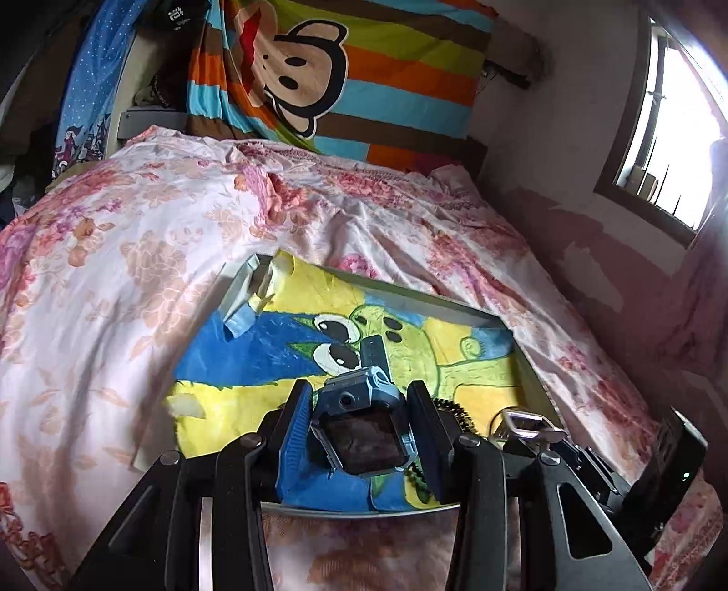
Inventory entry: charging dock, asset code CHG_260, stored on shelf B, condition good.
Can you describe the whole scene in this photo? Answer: A black gripper reaches over a shallow box with a painted cartoon creature inside, and a blue smartwatch is between its fingers. The box sits on a bed with a pink and white floral cover. Behind it hangs a striped cloth with a cartoon monkey, and there is a bright window on the right.
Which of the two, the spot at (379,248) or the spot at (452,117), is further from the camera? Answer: the spot at (452,117)
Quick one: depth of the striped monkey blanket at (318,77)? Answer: 38.2 in
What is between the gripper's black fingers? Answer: A blue smartwatch with a dark square screen is between the gripper's fingers.
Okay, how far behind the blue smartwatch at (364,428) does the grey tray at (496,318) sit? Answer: 10.4 in
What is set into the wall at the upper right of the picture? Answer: It is a window with a dark frame and bright light coming through.
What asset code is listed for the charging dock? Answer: CHG_260
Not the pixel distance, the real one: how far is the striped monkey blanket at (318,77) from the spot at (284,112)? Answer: 10.2 in
